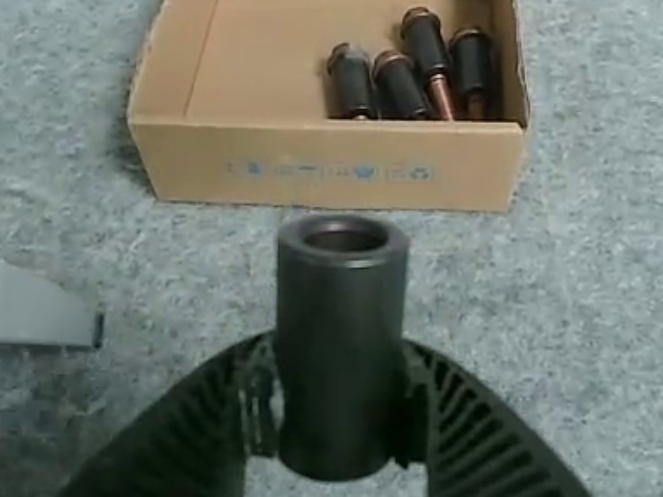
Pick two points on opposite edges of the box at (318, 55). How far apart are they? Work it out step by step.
Physical span ~ 15.7 cm
Endpoints: (142, 50), (523, 61)
Span in the image = sqrt((523 - 142)**2 + (61 - 50)**2) = 381 px
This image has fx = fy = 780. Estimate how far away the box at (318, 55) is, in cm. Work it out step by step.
Depth = focal length * physical span / span in the image = 780 * 15.7 / 381 = 32.1 cm
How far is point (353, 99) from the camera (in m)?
0.347
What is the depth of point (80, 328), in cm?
26.0
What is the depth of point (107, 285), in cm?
30.9
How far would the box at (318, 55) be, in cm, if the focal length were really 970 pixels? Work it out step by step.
Depth = focal length * physical span / span in the image = 970 * 15.7 / 381 = 40.0 cm
